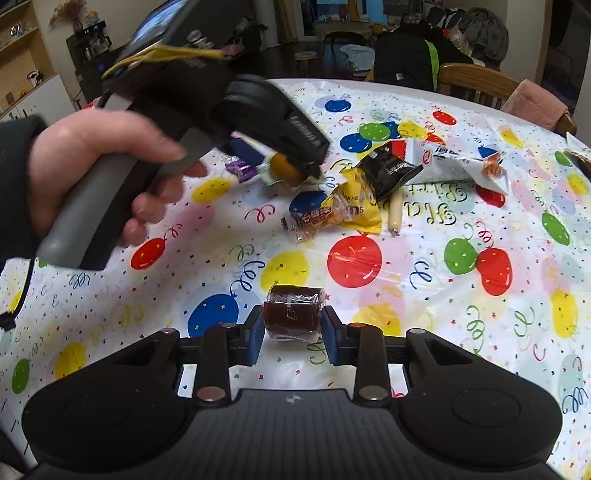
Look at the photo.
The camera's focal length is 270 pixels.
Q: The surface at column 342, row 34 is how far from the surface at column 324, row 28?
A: 0.276 m
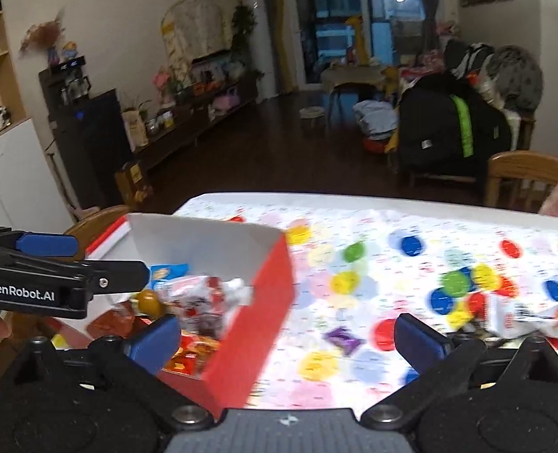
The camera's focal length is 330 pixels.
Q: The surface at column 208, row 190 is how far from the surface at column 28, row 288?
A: 2.325 m
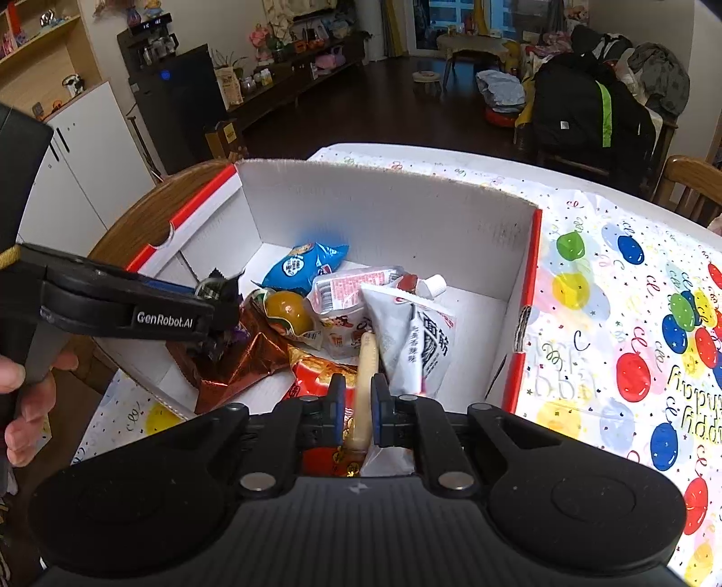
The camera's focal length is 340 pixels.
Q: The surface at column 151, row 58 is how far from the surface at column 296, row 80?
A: 1.399 m
